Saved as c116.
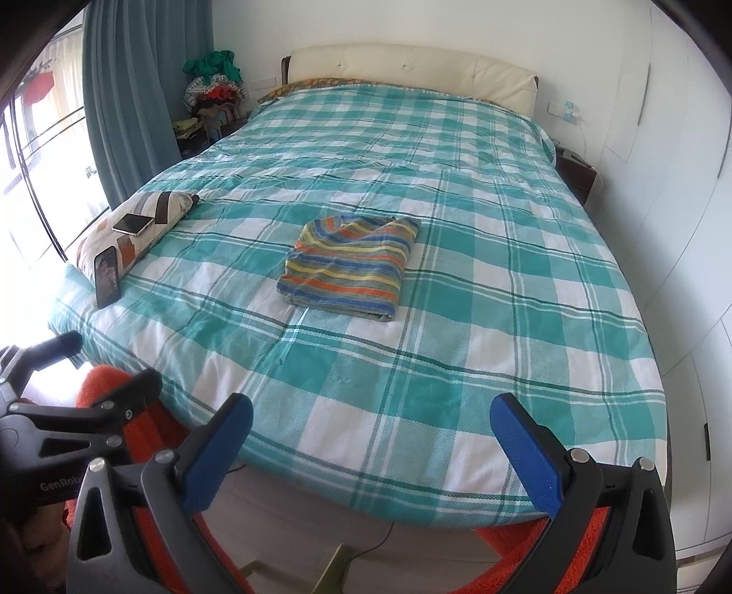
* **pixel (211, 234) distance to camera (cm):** 57.2
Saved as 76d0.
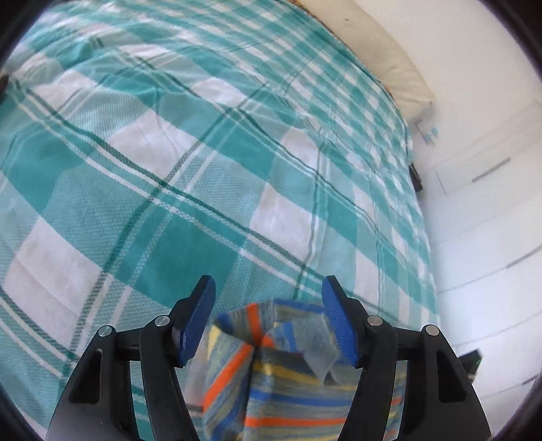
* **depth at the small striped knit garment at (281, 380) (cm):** 14.3
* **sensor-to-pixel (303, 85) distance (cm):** 55.4
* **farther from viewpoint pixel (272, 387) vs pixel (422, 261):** pixel (422, 261)
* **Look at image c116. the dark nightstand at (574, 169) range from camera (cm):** 122.0
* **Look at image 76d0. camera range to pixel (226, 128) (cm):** 24.8
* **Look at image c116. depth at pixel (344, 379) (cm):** 35.2
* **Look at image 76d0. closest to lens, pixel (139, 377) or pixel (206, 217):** pixel (139, 377)
